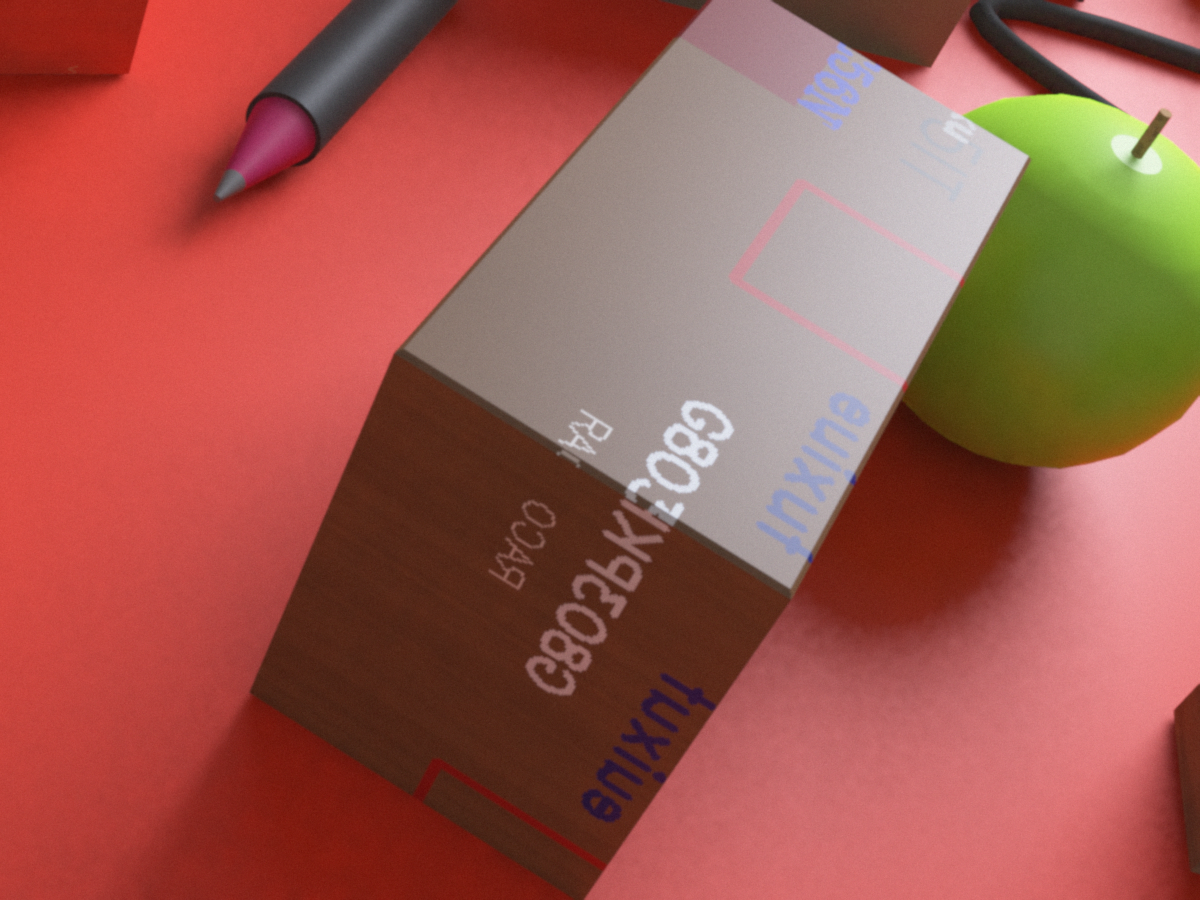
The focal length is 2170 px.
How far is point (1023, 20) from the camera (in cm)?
54.8
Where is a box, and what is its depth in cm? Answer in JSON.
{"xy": [632, 435], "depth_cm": 28.1}
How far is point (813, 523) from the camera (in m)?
0.282
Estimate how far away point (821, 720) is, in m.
0.367
